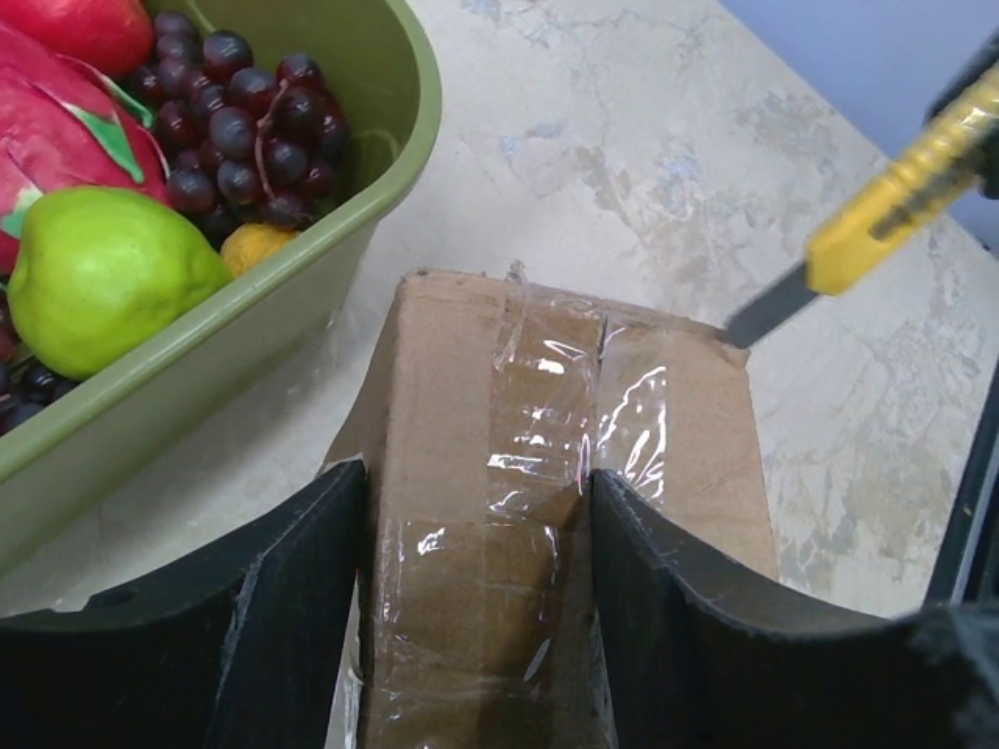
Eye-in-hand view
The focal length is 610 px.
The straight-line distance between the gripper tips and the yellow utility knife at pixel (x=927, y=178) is 12.7 cm.
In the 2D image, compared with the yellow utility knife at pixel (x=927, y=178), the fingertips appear lower.
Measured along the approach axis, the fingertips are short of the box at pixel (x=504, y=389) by 1.1 cm.
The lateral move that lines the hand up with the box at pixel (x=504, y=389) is 0.7 cm to the right.
